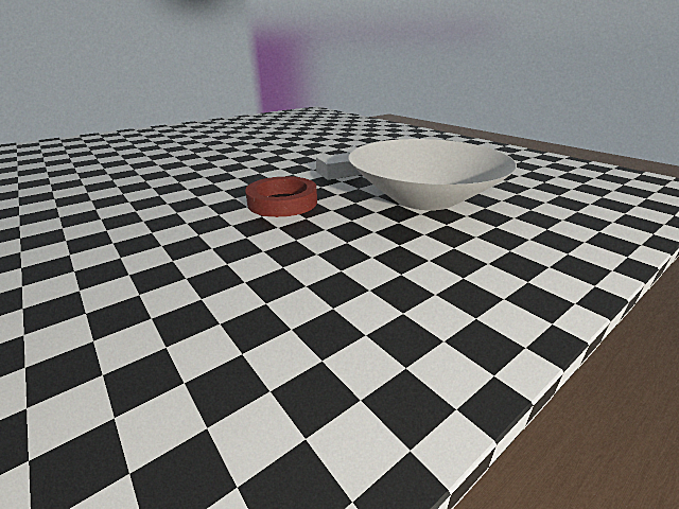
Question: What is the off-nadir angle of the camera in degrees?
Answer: 60

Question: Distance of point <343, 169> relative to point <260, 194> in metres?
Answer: 0.184

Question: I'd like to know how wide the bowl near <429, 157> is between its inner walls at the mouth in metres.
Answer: 0.231

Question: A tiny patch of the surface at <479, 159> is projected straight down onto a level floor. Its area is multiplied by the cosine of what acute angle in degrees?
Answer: 44

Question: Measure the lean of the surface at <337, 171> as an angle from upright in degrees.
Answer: 0

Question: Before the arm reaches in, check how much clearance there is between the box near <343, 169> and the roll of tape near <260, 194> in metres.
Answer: 0.068

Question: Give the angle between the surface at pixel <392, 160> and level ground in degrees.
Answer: 42

